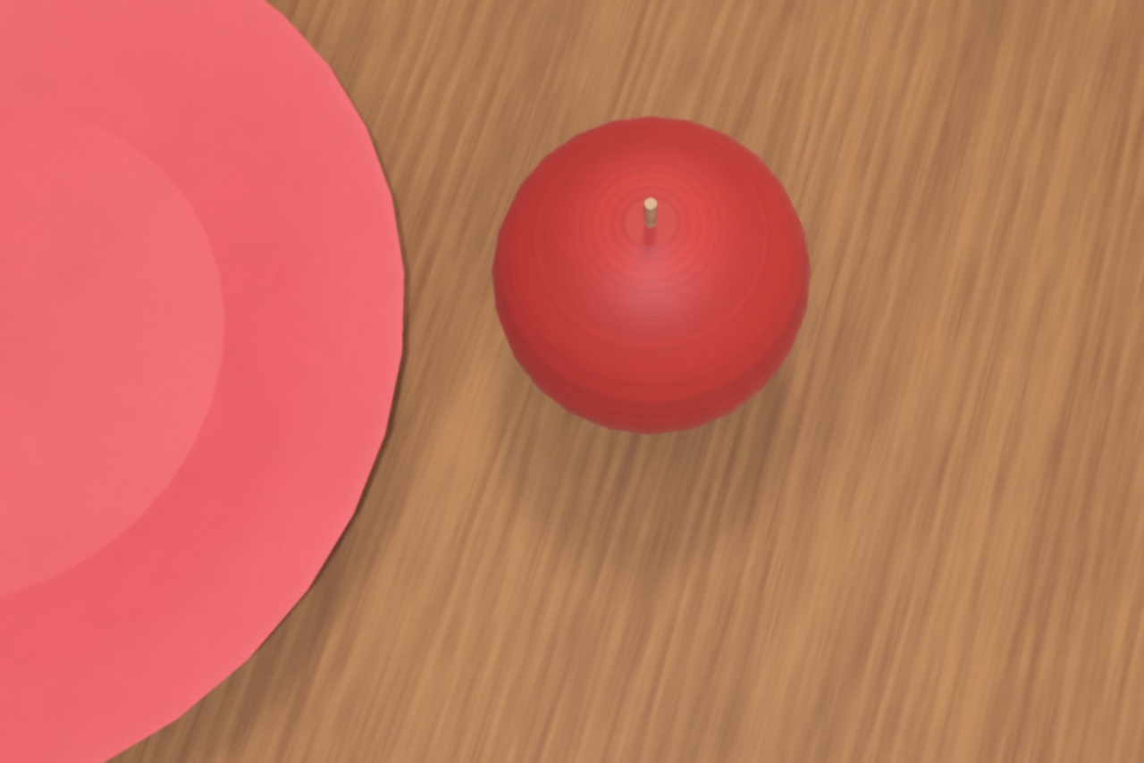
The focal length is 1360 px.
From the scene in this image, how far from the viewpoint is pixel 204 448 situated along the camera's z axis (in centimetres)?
34.2

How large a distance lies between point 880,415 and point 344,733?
0.15 m

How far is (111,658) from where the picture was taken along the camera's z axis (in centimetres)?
32.1

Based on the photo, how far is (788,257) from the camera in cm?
29.5

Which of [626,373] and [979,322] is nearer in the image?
[626,373]

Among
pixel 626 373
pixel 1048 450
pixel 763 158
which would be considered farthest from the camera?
pixel 763 158

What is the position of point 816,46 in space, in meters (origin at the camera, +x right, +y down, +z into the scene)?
(0.066, -0.090, 0.367)

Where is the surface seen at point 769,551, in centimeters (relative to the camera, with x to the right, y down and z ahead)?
(4.8, 4.2, 33.3)

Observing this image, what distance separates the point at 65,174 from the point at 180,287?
4.7 cm

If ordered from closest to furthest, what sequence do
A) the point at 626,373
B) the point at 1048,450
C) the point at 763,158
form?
the point at 626,373 < the point at 1048,450 < the point at 763,158

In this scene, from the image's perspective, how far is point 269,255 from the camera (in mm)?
350

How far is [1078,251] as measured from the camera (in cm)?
34.8

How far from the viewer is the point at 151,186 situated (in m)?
0.36

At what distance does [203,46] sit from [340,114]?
46 mm

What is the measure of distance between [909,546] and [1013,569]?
25mm

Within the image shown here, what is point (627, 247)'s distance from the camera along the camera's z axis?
28.4 cm

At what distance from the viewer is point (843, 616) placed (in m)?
0.33

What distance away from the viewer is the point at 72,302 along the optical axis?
0.35 metres

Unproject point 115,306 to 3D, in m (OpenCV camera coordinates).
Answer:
(-0.119, -0.019, 0.354)

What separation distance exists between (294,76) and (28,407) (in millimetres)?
109

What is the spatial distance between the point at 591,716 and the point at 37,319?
17.6 centimetres

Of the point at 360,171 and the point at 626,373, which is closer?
the point at 626,373
